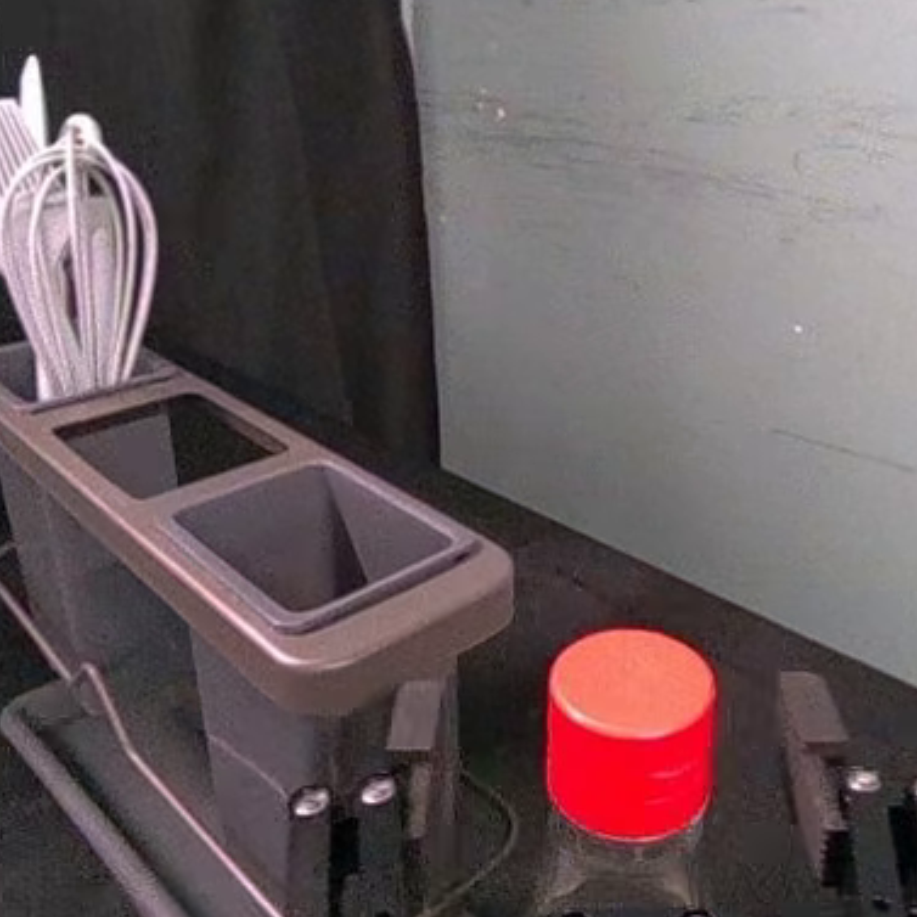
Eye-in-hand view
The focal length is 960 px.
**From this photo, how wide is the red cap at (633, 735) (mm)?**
About 29 mm

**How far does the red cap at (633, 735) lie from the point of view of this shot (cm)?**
About 15.3 cm

